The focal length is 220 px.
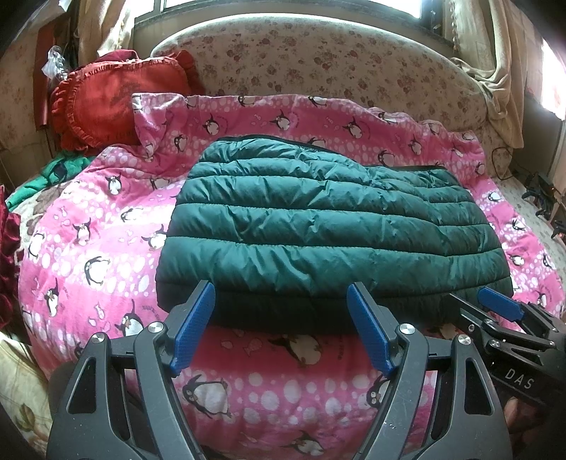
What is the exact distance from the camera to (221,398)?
15.9 centimetres

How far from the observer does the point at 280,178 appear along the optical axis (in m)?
0.222

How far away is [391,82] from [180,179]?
2.127 feet

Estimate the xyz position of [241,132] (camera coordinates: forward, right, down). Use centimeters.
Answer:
(50.8, -9.8, -25.3)

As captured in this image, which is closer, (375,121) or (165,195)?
(165,195)

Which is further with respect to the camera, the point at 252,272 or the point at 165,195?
the point at 165,195

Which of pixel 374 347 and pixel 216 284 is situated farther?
pixel 216 284

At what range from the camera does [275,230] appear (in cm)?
19.1

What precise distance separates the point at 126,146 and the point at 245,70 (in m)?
0.377

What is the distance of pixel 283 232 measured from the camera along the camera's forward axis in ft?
0.623

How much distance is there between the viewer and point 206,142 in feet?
1.684

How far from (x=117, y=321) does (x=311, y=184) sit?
0.902 feet

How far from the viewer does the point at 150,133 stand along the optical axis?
40.9 centimetres

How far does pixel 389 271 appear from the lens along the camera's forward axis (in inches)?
6.57

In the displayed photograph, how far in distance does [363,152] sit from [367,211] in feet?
1.249

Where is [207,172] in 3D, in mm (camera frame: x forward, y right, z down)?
(245, -87, -71)

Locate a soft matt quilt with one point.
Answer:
[89, 240]

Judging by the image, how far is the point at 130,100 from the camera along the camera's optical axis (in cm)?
37.3
